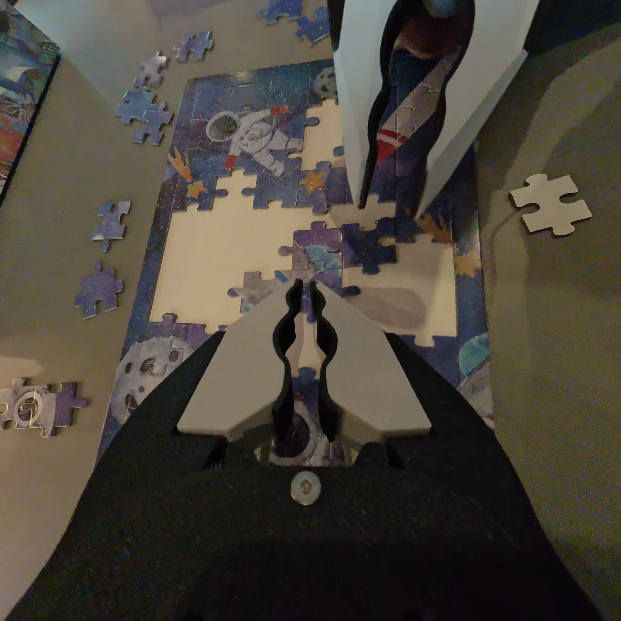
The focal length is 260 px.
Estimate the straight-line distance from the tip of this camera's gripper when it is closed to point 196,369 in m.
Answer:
0.086

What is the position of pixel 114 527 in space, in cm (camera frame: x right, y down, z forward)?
(-3.6, 4.0, 4.7)

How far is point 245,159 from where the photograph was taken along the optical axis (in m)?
0.189

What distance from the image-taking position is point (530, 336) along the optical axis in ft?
0.429

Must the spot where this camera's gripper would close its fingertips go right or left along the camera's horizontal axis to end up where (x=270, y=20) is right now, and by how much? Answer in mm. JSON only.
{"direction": "left", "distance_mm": 33}

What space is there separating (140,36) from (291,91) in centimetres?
18.0

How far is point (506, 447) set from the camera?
0.122m

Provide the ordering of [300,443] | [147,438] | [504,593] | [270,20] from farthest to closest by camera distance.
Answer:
1. [270,20]
2. [300,443]
3. [147,438]
4. [504,593]

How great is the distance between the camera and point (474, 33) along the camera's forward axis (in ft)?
0.308

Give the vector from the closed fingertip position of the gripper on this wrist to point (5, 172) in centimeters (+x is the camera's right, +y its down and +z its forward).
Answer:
(-26.5, -10.5, 7.4)

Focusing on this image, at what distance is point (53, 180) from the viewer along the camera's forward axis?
0.221 m

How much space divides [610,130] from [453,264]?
0.383 feet

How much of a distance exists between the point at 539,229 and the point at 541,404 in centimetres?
9.1

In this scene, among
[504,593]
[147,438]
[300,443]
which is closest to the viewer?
[504,593]

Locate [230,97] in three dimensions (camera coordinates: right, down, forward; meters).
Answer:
(-0.063, -0.168, 0.205)

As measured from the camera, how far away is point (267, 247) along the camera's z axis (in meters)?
0.169

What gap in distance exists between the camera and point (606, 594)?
0.105 meters

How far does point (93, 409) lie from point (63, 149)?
8.93 inches

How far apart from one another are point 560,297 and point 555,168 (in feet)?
0.251

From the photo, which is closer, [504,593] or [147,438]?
[504,593]

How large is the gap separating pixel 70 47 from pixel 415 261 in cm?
39.8

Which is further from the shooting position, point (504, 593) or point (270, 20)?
point (270, 20)

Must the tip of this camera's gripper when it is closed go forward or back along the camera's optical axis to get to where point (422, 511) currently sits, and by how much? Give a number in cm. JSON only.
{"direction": "back", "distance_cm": 10.6}

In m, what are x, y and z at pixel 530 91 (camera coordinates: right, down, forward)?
(0.136, -0.135, 0.161)

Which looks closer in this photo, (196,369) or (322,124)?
(196,369)

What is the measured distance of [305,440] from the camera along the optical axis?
0.452ft

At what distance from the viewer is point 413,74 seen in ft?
0.588
